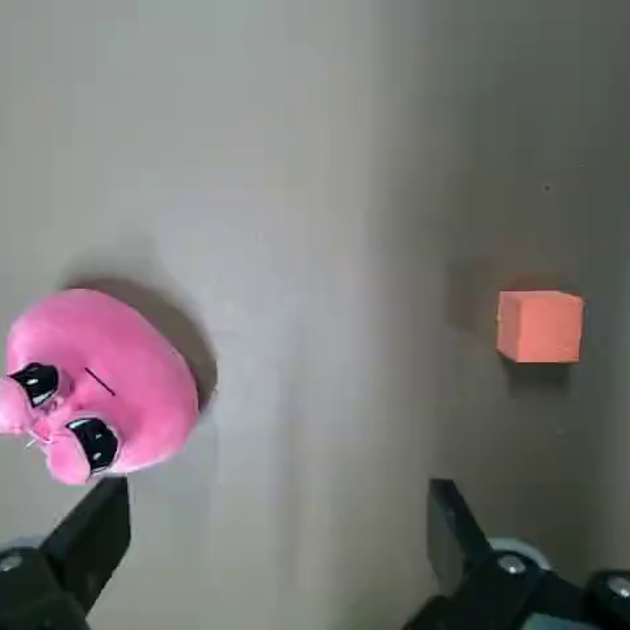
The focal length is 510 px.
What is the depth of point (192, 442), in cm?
58.2
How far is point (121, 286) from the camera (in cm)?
54.6
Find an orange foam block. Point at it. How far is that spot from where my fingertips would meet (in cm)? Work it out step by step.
Where the fingertips would meet: at (281, 487), depth ≈ 15.6 cm
Orange foam block: at (540, 322), depth ≈ 48.8 cm
Forward = object depth − fingertip depth = 48.8 − 15.6 = 33.2 cm
Right of the fingertips ≈ 23.1 cm
Down from the fingertips ≈ -5.1 cm
Total distance = √(forward² + right² + down²) = √(33.2² + 23.1² + (-5.1)²) = 40.8 cm
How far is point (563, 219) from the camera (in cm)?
52.5
